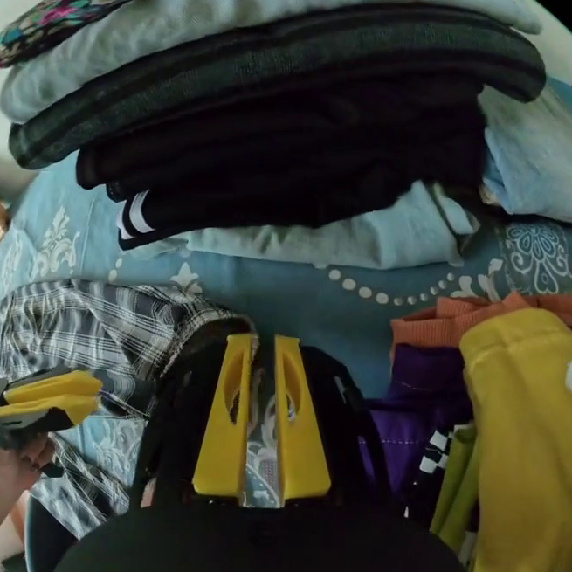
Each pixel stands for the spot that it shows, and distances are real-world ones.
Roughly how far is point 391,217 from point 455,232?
49 mm

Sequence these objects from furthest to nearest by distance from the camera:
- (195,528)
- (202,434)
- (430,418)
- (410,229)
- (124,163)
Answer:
(410,229) > (124,163) > (430,418) > (202,434) > (195,528)

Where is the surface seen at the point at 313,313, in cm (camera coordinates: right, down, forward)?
(2.3, 2.2, 20.4)

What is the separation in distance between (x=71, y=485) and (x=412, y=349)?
1.663 ft

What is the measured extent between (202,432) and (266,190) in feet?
0.528

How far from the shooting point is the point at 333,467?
5.6cm

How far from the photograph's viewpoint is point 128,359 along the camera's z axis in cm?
22.2

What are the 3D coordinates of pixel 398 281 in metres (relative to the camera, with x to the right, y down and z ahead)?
(0.093, -0.007, 0.194)

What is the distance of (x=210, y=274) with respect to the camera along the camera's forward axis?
0.778ft

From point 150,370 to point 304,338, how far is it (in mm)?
157

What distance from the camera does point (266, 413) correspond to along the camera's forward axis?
18.8 cm

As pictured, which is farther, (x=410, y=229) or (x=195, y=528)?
(x=410, y=229)

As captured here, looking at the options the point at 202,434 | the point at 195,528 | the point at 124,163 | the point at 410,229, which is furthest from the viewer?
the point at 410,229

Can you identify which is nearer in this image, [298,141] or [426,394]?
[426,394]

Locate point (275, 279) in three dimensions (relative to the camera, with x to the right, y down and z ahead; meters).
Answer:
(-0.009, -0.006, 0.220)

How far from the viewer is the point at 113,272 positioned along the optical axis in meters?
0.281

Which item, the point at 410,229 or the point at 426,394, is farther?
the point at 410,229

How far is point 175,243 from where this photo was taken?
0.240m

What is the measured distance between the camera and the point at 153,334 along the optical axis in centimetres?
21.8

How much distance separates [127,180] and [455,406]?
266 millimetres

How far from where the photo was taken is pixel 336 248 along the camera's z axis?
0.203 metres

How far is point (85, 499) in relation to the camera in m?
0.190

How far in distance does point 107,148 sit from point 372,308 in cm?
22.9
